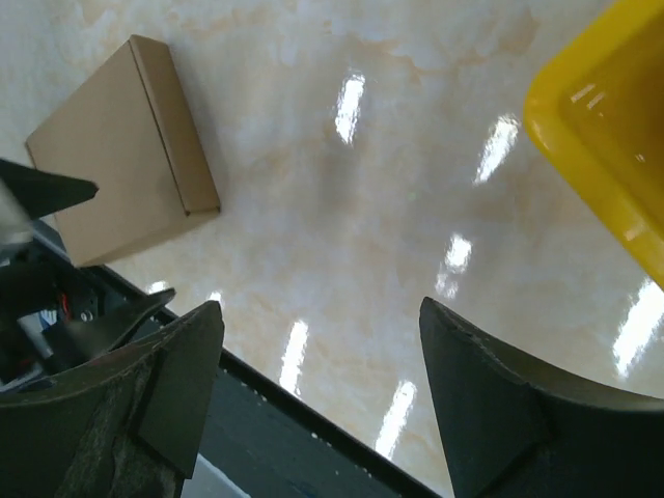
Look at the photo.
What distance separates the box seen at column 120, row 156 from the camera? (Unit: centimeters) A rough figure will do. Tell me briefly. 32 centimeters, roughly.
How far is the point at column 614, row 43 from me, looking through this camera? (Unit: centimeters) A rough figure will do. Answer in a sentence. The point at column 614, row 43 sits about 12 centimeters away.
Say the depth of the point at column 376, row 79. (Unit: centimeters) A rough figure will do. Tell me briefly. Close to 23 centimeters.
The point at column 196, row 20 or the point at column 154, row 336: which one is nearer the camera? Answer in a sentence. Pretty sure it's the point at column 154, row 336.
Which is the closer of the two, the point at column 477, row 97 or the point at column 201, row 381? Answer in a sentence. Pretty sure it's the point at column 201, row 381.
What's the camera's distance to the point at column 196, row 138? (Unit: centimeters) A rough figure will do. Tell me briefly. Close to 31 centimeters.
